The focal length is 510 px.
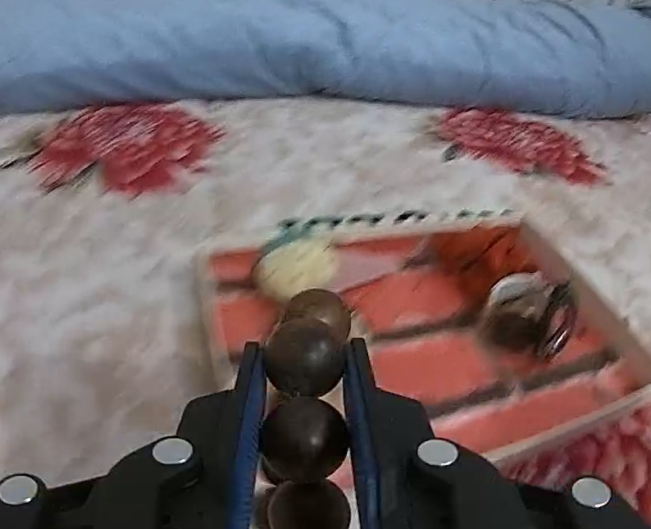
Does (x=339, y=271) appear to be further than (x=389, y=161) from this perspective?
No

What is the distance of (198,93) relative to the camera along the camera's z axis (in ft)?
2.40

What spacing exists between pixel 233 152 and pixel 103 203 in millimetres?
188

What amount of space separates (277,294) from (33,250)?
0.798 ft

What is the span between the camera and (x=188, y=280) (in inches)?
16.43

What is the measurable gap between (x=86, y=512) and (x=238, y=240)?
1.199 ft

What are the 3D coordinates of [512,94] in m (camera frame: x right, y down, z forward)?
(0.333, -0.295, 0.819)

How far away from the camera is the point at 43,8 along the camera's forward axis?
27.08 inches

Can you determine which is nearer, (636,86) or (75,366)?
(75,366)

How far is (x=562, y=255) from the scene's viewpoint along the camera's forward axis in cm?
45.6

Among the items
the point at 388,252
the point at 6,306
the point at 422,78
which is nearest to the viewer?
the point at 6,306

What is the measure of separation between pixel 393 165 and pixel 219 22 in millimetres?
361

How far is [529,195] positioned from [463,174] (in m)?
0.09

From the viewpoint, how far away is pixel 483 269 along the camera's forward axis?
1.388 ft

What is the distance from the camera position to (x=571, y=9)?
914mm

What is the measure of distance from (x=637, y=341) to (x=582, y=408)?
0.08 m

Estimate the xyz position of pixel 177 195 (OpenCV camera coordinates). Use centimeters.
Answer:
(-15.9, -7.4, 52.7)

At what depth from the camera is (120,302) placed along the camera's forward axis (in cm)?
38.4

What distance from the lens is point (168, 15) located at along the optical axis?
2.326ft

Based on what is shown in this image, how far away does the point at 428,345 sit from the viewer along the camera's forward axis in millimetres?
389

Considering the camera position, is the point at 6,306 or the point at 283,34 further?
the point at 283,34

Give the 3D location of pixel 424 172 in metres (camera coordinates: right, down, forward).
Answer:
(0.125, -0.114, 0.623)

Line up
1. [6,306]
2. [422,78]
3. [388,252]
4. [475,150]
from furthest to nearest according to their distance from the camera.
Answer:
[422,78]
[475,150]
[388,252]
[6,306]
